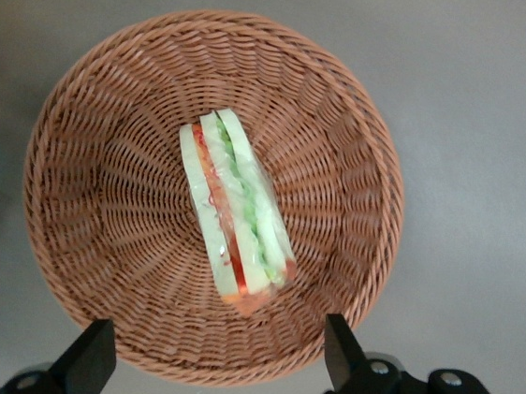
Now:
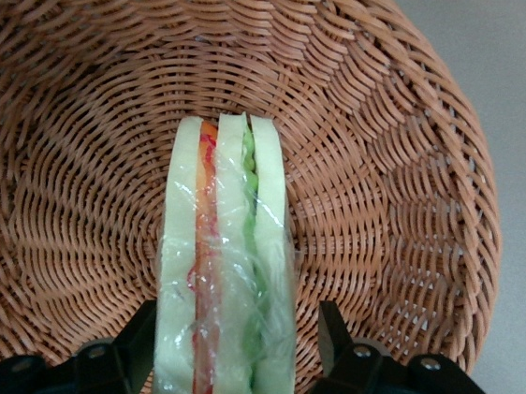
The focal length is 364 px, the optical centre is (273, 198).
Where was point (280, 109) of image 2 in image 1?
[235, 101]
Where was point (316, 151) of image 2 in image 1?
[266, 117]
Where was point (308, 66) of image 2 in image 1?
[241, 70]
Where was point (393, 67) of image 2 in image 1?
[282, 52]
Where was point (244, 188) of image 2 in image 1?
[225, 149]
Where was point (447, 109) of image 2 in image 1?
[321, 62]
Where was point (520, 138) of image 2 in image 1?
[396, 59]
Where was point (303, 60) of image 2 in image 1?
[237, 67]
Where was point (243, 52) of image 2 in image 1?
[201, 77]
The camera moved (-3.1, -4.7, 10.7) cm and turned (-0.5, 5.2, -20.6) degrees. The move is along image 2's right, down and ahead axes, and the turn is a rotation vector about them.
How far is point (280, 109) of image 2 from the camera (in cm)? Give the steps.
Same point in image 1: (235, 101)
Lens distortion: small
Corrected for the turn = (235, 101) rotated by (0.5, -5.2, 20.6) degrees = (240, 84)
Shift in x = 240 - 280 = -40 px
Pixels from centre = 240 - 273 = -33 px
Depth = (focal length * move right - pixels from centre * move ahead) / shift = (364 * (-3.1) - (-33) * 10.7) / (-40) = (-1128.4 - (-353.1)) / (-40) = -775.3 / (-40) = 19.4 cm
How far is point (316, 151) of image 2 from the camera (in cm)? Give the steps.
Same point in image 1: (266, 117)
Lens distortion: small
Corrected for the turn = (266, 117) rotated by (0.5, -5.2, 20.6) degrees = (263, 110)
Shift in x = 263 - 316 = -53 px
Pixels from centre = 263 - 273 = -10 px
Depth = (focal length * move right - pixels from centre * move ahead) / shift = (364 * (-3.1) - (-10) * 10.7) / (-53) = (-1128.4 - (-107)) / (-53) = -1021.4 / (-53) = 19.3 cm
